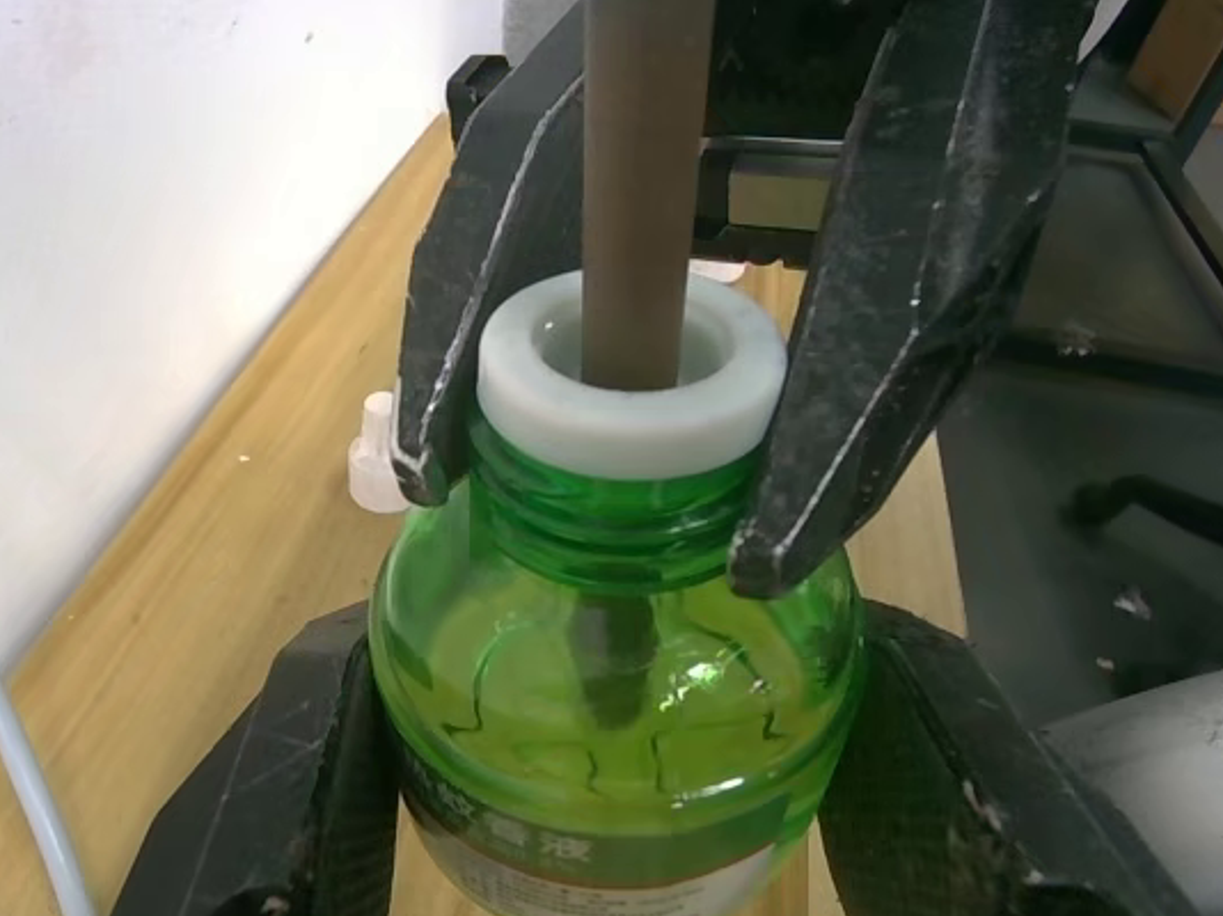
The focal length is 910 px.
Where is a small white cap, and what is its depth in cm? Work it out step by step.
Location: (369, 466)
Endpoints: (364, 398), (381, 512)
Size in the image = √((381 - 364)² + (512 - 398)²) = 115 px
Actual size ≈ 4.3 cm
Depth = focal length × actual size / size in the image = 910 × 4.3 / 115 = 34.0 cm
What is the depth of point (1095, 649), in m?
0.949
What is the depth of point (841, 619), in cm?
7.2
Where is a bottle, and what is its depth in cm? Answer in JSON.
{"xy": [619, 729], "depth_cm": 6.6}
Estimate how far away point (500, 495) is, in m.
0.065
